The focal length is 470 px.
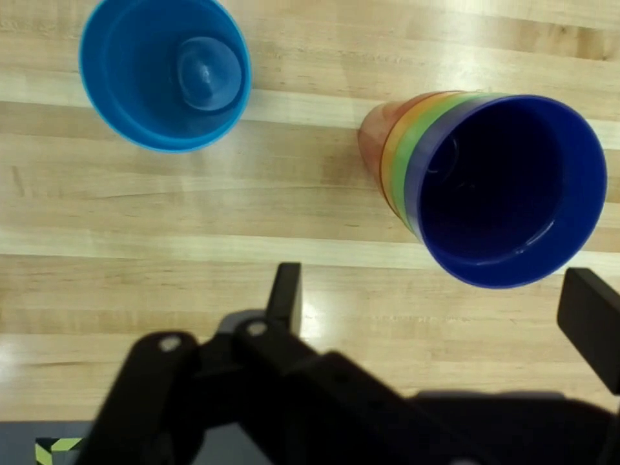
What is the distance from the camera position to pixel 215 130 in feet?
0.970

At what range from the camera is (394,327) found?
483 mm

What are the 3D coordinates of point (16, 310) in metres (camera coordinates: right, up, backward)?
(-0.266, -0.071, -0.455)

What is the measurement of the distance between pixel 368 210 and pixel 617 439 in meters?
0.380

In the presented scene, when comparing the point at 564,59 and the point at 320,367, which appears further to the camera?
the point at 564,59

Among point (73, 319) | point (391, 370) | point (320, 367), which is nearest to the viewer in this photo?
point (320, 367)

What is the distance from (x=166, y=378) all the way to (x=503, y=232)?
8.37 inches

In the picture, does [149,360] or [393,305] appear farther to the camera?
[393,305]

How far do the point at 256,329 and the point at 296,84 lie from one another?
1.079 ft

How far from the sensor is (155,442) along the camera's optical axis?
0.083m

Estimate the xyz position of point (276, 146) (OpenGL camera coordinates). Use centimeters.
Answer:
(-2.9, 7.6, -42.3)

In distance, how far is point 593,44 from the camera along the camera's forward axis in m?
0.411

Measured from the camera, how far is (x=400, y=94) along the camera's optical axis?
415mm

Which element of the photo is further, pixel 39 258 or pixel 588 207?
pixel 39 258

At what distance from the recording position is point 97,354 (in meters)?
0.473

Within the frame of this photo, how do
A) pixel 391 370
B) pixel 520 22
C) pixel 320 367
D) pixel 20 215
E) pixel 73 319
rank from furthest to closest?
pixel 391 370 → pixel 73 319 → pixel 20 215 → pixel 520 22 → pixel 320 367

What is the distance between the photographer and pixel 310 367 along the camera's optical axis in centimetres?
9.4

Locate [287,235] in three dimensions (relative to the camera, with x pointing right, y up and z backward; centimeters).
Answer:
(-2.0, -0.3, -44.8)

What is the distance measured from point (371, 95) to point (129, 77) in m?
0.200

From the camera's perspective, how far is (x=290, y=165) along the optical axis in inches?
16.89

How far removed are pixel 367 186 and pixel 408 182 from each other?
0.221 metres

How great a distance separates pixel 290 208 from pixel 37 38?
24.0 centimetres

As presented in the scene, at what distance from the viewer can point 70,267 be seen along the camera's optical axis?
446 millimetres
